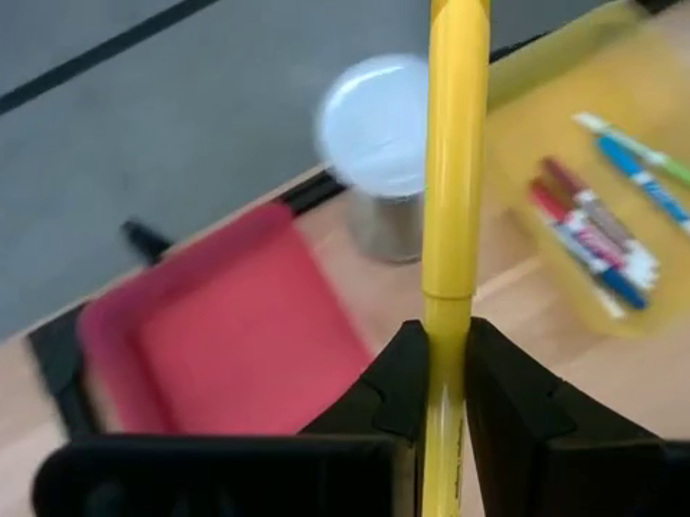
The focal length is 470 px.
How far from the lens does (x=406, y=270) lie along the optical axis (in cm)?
42.3

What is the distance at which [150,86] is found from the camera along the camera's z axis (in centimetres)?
149.6

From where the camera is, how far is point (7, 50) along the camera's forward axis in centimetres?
160.8

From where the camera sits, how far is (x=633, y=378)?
1.240 feet

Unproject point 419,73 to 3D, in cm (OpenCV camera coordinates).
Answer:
(4.7, -11.6, 29.0)

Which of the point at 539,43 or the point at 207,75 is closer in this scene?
the point at 539,43

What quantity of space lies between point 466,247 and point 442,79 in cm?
3.3

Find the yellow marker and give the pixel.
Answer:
(453, 187)

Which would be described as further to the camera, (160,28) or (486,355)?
(160,28)

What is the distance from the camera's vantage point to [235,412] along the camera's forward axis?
0.399 metres

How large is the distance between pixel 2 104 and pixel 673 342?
74.20 inches

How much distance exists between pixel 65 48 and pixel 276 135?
0.810 m

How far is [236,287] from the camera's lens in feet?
1.408

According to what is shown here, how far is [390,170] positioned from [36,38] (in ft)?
5.982

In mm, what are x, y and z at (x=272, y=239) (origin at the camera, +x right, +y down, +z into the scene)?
(-65, -17, 429)

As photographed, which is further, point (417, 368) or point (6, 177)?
point (6, 177)

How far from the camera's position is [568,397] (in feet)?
0.207

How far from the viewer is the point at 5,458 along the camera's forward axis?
40.6 cm
